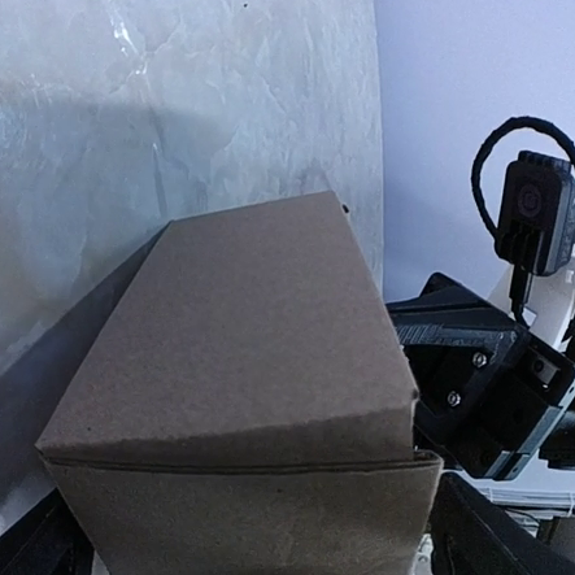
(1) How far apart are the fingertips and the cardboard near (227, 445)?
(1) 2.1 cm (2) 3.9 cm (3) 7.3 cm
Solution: 2
